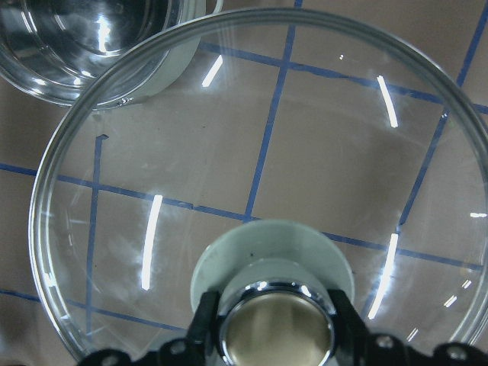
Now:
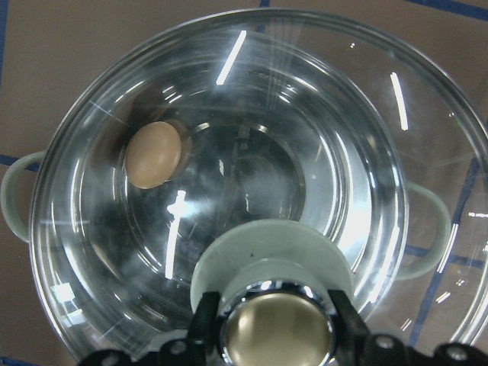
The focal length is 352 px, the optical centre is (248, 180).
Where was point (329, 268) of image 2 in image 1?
moved
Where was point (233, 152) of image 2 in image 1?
out of view
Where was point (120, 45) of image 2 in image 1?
out of view
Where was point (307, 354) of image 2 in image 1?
moved
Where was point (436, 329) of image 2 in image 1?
[283, 126]
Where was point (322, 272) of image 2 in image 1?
moved
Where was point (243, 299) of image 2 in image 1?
moved
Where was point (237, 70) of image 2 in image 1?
out of view
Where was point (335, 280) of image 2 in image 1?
moved
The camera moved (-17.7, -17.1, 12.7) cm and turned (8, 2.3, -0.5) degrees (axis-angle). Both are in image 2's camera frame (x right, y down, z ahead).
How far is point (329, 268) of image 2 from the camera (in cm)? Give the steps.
Same point in image 1: it moved, so can't triangulate
Depth by eye ≈ 15.0 cm
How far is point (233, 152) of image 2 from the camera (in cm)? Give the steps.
Same point in image 1: out of view, so can't triangulate
Depth by eye ≈ 30.4 cm
